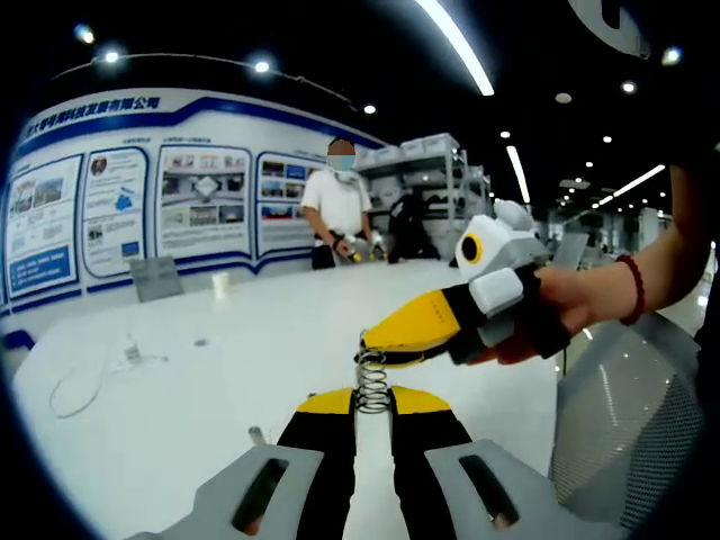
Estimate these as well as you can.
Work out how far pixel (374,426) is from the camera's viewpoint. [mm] ~233 mm.
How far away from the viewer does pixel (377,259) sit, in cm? ~184.0 cm.
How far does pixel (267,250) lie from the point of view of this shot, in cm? ~230.8 cm.
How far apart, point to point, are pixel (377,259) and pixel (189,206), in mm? ~1711 mm.
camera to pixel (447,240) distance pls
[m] ~2.387 m.
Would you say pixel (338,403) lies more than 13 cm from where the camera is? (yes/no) No.
